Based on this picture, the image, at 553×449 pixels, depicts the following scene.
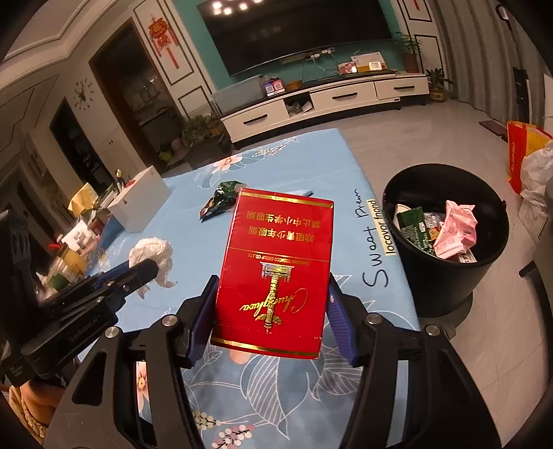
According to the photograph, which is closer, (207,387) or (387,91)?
(207,387)

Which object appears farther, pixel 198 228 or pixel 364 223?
pixel 198 228

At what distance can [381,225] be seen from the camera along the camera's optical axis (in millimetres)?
265

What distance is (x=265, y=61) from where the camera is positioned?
155.7cm

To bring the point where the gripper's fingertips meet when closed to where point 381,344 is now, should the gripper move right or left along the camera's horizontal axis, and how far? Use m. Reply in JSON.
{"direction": "right", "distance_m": 0.037}

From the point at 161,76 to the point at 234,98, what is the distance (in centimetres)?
96.8

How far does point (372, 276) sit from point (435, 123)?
1.747m

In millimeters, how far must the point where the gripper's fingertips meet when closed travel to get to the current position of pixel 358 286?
136

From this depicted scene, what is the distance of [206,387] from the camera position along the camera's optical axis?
0.186 meters

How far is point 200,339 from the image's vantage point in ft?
0.248

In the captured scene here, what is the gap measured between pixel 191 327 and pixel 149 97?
148.79 inches

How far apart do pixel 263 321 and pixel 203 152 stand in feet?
6.303

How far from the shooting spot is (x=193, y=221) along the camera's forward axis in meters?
0.457

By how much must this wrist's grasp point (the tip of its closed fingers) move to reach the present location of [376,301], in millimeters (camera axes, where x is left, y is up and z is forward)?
(-109, -45, 70)

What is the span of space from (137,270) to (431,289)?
33.9 centimetres

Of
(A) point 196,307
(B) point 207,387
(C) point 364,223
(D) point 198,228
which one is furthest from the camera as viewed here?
(D) point 198,228

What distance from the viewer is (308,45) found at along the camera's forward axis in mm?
1415

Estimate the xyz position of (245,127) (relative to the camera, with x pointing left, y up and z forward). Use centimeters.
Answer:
(25.7, 89.2, 181.4)

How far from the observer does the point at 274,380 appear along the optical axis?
0.175 metres

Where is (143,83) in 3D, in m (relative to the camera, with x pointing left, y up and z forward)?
(1.919, 2.083, 2.188)

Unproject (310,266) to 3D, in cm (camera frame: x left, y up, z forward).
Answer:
(-1.8, -2.1, 10.5)

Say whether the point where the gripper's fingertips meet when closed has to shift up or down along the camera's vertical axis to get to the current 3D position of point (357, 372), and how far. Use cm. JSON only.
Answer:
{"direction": "down", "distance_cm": 10.3}

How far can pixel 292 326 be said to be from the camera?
9.5 centimetres

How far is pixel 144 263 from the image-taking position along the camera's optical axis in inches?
6.08

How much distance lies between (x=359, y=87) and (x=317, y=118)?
1.630ft

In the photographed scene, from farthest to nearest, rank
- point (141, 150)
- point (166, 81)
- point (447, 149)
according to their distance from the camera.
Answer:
point (141, 150), point (166, 81), point (447, 149)

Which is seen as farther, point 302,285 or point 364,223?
point 364,223
